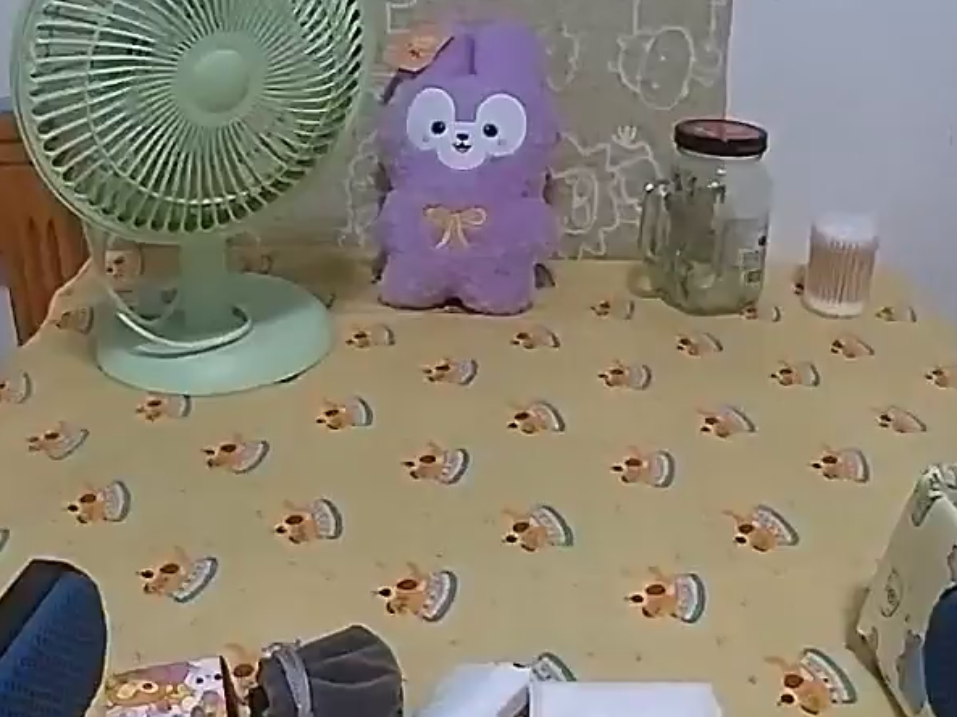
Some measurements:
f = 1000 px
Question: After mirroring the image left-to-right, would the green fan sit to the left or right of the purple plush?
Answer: right

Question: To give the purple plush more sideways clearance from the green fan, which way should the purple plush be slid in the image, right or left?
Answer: right

